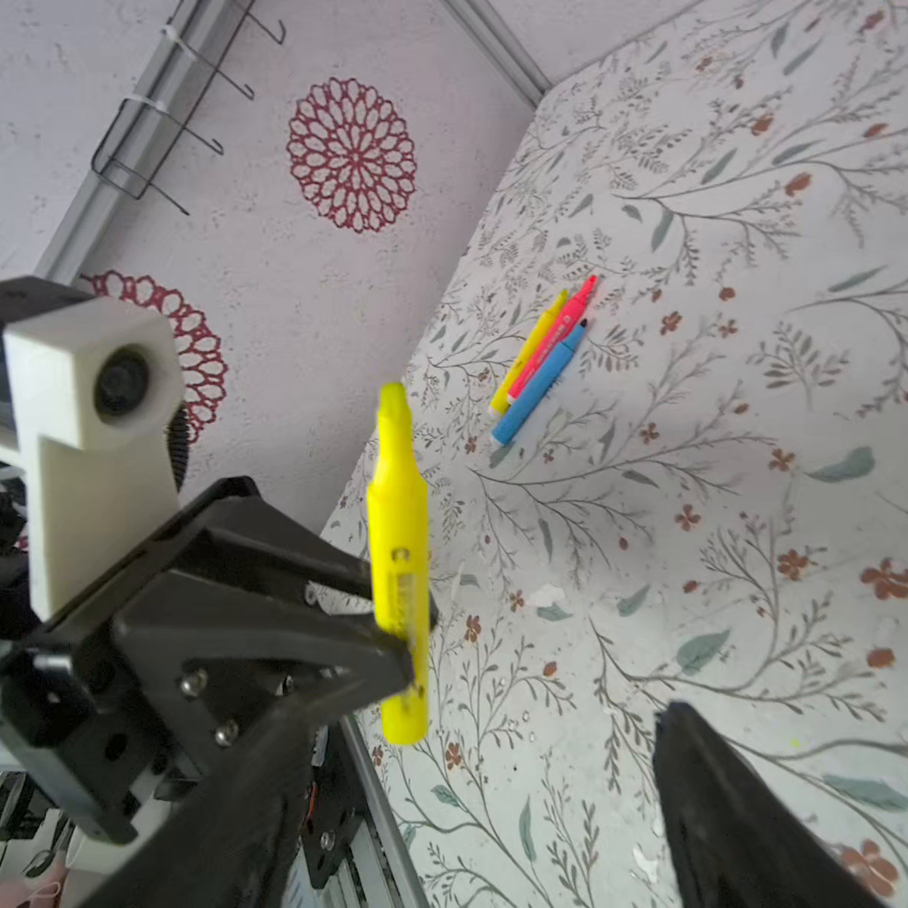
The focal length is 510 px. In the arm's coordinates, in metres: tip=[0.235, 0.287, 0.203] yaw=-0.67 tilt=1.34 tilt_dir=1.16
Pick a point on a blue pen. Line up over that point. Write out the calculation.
Blue pen: pixel (536, 389)
Where the gripper would land: (850, 832)
Gap right in the picture ≈ -0.097 m
Gap up in the picture ≈ 0.288 m
Picture right, in the arm's axes = (cos(yaw), sin(yaw)) = (cos(-0.67), sin(-0.67)) = (0.784, -0.621)
Picture up, in the arm's axes = (-sin(yaw), cos(yaw)) = (0.621, 0.784)
Move = gap right × picture right + gap up × picture up = -0.097 × (0.784, -0.621) + 0.288 × (0.621, 0.784) = (0.103, 0.286) m
Goal = tip + move = (0.235, 0.287) + (0.103, 0.286) = (0.338, 0.573) m
Distance to move = √(0.103² + 0.286²) = 0.304 m
Lined up to begin with (within 0.02 m)? 0.304 ≥ 0.02, so no
